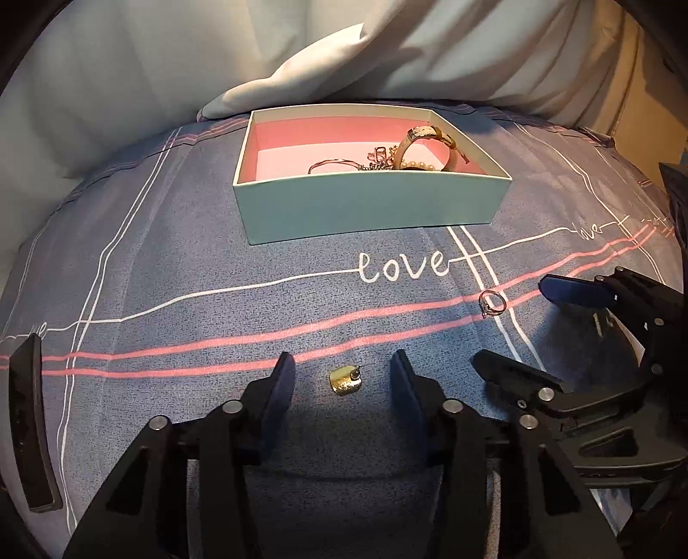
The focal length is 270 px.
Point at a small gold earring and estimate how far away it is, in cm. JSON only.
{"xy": [344, 380], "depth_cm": 11.7}
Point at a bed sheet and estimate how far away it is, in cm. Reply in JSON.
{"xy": [173, 265], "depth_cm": 16.3}
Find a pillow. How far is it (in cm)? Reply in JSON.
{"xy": [301, 72], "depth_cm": 23.2}
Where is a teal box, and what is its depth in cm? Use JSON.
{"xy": [366, 206], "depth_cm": 16.4}
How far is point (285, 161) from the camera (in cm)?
23.5
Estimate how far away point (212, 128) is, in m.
0.315
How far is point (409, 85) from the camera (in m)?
0.299
